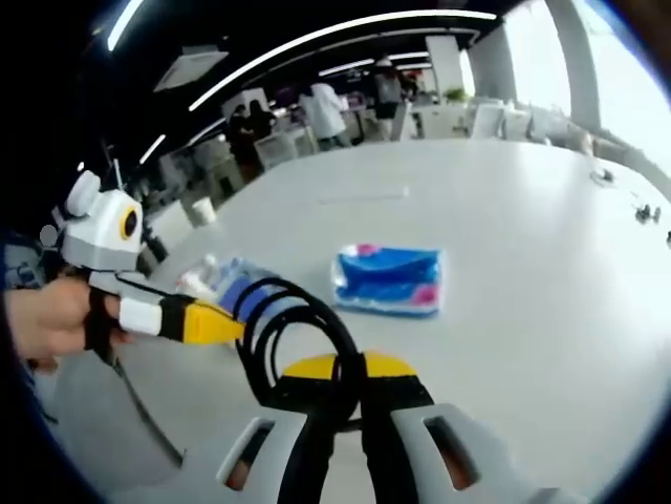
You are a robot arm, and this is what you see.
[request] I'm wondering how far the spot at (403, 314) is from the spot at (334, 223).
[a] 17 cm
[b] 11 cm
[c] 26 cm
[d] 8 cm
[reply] c
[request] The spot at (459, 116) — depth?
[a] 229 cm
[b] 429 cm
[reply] a
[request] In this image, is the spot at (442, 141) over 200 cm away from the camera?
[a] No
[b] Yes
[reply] a
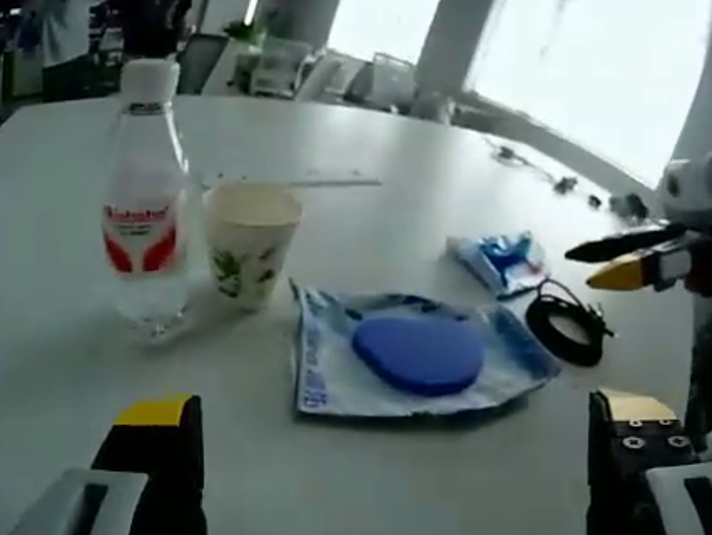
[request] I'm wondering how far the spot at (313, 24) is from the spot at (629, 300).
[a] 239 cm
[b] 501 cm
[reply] b
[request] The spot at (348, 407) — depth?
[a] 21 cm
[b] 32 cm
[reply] a
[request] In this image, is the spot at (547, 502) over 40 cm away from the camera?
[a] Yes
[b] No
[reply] b
